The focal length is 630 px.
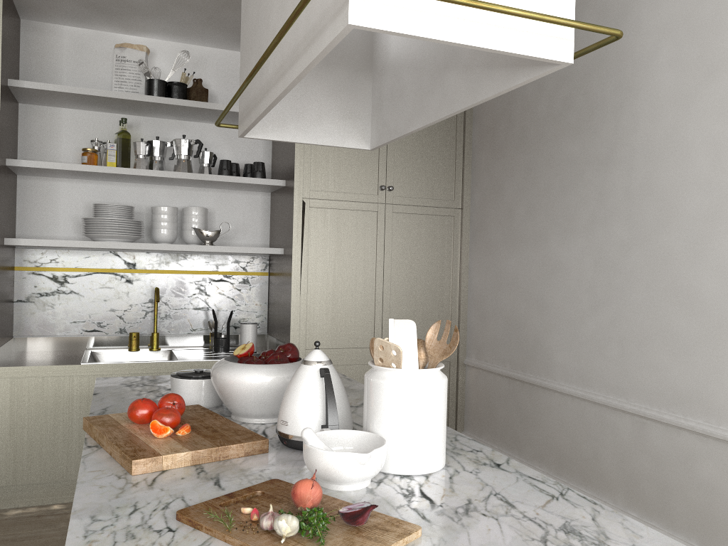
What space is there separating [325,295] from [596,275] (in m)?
1.38

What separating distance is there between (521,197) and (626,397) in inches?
44.7

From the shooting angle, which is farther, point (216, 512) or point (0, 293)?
point (0, 293)

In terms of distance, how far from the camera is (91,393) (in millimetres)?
2940

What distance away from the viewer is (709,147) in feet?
7.14

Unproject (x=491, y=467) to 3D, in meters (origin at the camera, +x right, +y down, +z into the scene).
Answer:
(0.26, 0.40, 1.31)

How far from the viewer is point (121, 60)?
132 inches

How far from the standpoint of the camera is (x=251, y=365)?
5.20 ft

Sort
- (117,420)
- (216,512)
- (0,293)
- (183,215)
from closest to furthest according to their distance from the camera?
(216,512) → (117,420) → (0,293) → (183,215)

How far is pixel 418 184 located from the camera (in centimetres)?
356

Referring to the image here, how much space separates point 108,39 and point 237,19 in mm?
776

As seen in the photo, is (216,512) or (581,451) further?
(581,451)

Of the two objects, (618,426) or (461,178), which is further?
(461,178)

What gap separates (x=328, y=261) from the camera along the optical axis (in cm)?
337

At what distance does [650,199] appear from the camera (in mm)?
2414

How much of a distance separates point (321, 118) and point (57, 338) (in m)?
2.28

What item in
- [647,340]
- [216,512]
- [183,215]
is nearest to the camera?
[216,512]

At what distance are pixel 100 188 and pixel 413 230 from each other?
5.67 feet

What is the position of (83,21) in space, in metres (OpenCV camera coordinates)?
(-1.46, -1.31, 3.28)

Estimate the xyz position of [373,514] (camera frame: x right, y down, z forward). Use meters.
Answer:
(0.02, 0.39, 1.01)

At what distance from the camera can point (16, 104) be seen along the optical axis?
321 centimetres

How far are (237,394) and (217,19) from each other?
2322 mm

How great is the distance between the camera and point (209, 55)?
362 centimetres
